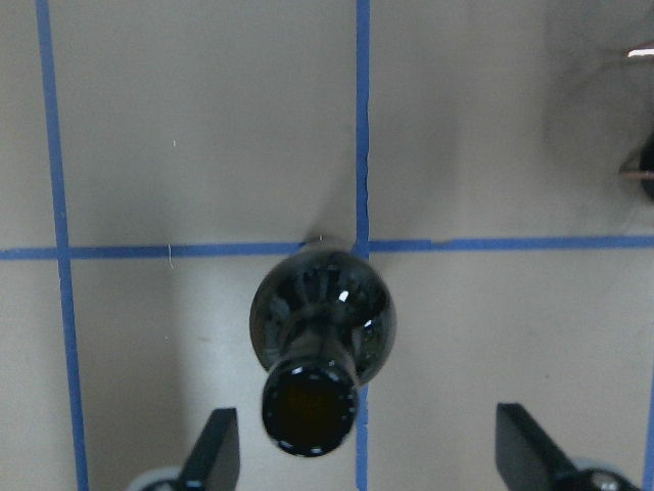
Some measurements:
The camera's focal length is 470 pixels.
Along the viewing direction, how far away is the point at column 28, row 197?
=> 37.5 centimeters
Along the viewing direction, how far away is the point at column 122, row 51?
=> 35.9 centimeters
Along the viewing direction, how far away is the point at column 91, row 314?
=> 38.7 centimeters
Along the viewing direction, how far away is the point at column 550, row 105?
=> 36.0 centimeters
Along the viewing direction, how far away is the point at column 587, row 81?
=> 35.7 centimeters
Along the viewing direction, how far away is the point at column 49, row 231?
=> 37.9 centimeters
